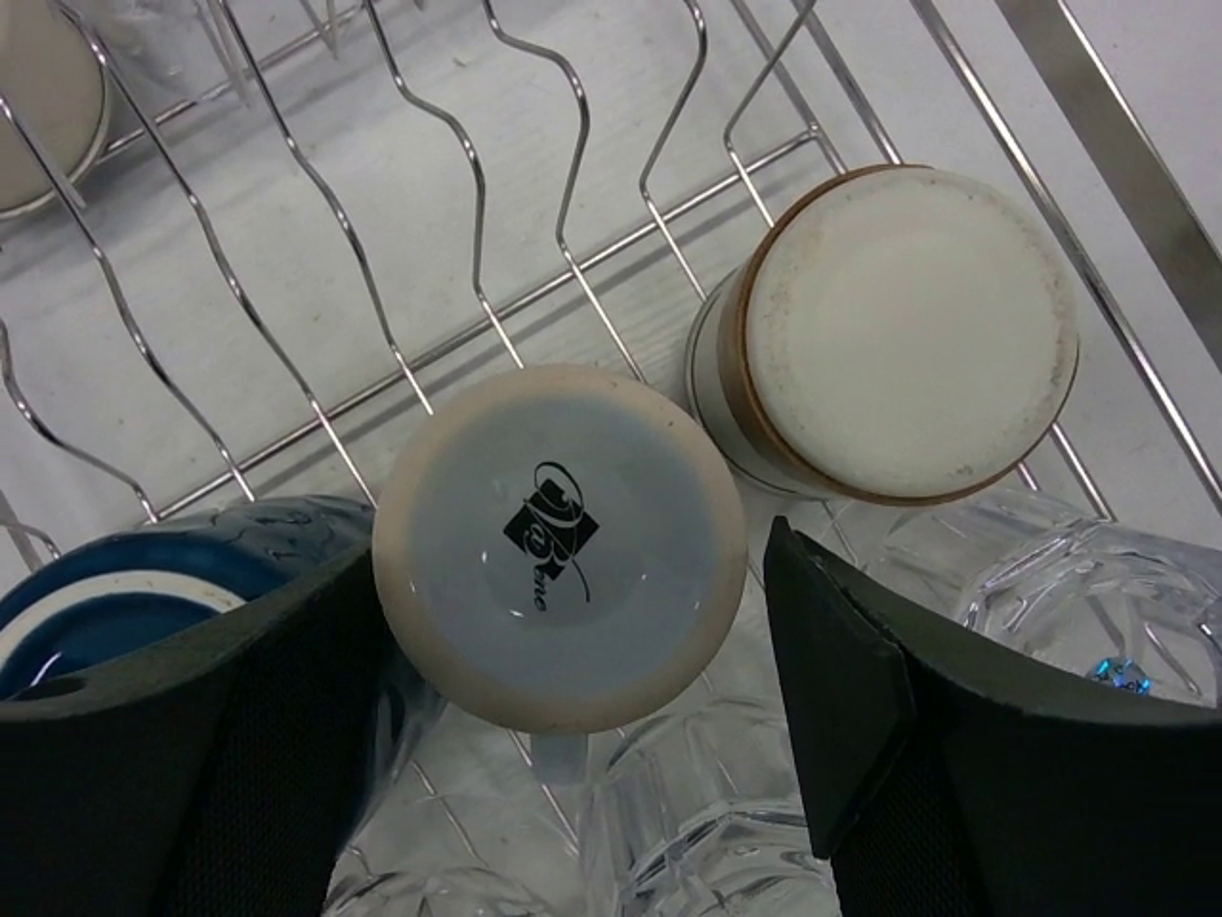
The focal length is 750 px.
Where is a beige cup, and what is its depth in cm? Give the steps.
Pixel: (884, 358)
Edges: (767, 235), (1015, 465)
Size in the image = sqrt((1015 - 767)**2 + (465 - 235)**2) = 338 px
True size ~ 6.5 cm
Distance = focal length * true size / size in the image = 750 * 6.5 / 338 = 14.4 cm
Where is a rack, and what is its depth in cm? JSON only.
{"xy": [718, 86], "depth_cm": 25.5}
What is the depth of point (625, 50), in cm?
25.4
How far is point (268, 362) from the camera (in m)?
0.251
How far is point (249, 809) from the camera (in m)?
0.090
